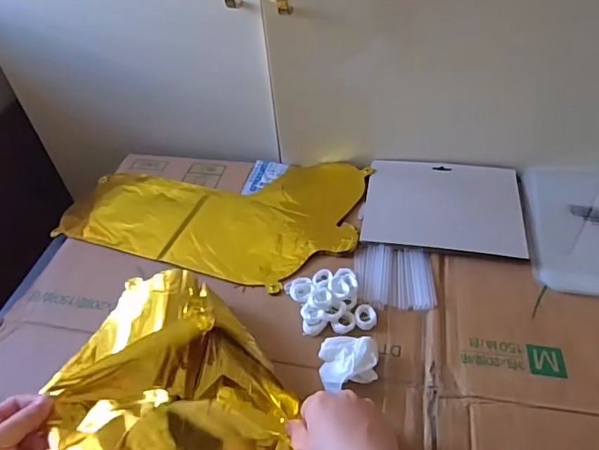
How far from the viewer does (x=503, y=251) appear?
0.576 meters

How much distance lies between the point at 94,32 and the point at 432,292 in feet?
2.422

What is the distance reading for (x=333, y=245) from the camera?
597mm

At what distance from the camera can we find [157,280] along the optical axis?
0.523 metres

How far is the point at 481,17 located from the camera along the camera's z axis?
0.631 meters

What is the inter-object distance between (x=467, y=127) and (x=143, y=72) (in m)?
0.627

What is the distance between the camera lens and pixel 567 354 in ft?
1.582

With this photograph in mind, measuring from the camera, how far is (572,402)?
44.5 centimetres

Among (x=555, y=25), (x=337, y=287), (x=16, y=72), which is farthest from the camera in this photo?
(x=16, y=72)

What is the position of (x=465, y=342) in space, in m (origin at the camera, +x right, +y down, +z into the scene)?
(0.171, 0.121, 0.499)

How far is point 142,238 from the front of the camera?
2.089ft

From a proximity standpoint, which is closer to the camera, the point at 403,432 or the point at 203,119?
the point at 403,432

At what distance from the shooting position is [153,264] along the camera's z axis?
601 millimetres

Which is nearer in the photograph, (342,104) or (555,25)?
(555,25)

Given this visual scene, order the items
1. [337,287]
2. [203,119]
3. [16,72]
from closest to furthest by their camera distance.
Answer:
[337,287]
[16,72]
[203,119]

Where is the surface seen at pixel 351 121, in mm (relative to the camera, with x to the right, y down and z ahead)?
(78, -157, 735)

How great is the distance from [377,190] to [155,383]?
1.211 ft

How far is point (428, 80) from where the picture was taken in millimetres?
694

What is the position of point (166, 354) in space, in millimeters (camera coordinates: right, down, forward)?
(-130, 126, 474)

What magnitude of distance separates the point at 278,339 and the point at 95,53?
26.49 inches

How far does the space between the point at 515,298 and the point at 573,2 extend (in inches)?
13.80

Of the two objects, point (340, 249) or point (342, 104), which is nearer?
point (340, 249)

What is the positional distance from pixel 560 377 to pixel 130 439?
389mm
